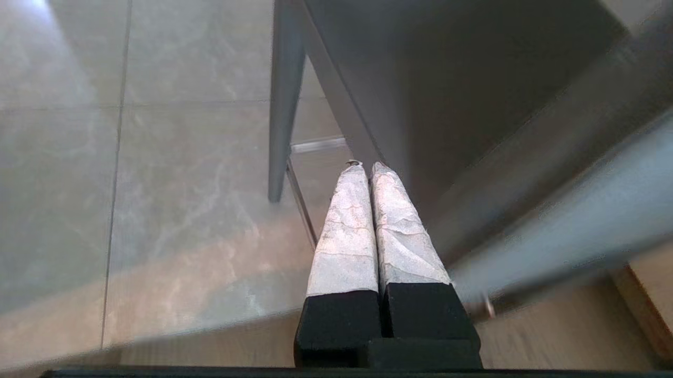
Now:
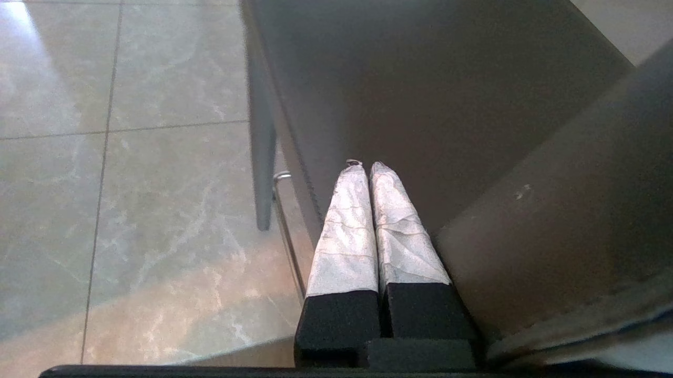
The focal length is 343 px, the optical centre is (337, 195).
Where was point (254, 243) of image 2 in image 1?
[267, 219]
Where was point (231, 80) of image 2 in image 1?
[242, 60]
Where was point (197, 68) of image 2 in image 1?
[209, 47]
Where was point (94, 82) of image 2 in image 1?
[107, 57]
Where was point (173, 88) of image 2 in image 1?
[185, 66]
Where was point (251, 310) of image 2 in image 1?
[264, 282]
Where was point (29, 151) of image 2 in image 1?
[45, 123]
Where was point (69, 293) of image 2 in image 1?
[89, 261]
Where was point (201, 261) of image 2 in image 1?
[216, 235]
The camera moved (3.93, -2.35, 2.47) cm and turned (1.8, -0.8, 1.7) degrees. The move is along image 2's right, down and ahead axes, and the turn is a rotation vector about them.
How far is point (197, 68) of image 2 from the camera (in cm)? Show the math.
Match in image 1: (209, 47)
Lens distortion: small
With the camera's turn undone = (209, 47) rotated by (-1.8, 0.8, -1.7) degrees = (212, 64)
Shift in x = 212 - 197 = 15 px
Pixels from centre = 212 - 337 = -125 px
Depth = (focal length × move right - pixels from centre × move ahead) / shift = (343 × 3.93 - (-125) × 2.47) / 15 = (1347.99 - (-308.75)) / 15 = 1656.74 / 15 = 110.4 cm
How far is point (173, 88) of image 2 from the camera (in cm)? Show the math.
Match in image 1: (185, 66)
Lens distortion: small
With the camera's turn undone = (185, 66) rotated by (-1.8, 0.8, -1.7) degrees = (189, 83)
Shift in x = 189 - 173 = 16 px
Pixels from centre = 189 - 337 = -148 px
Depth = (focal length × move right - pixels from centre × move ahead) / shift = (343 × 3.93 - (-148) × 2.47) / 16 = (1347.99 - (-365.56)) / 16 = 1713.55 / 16 = 107.1 cm
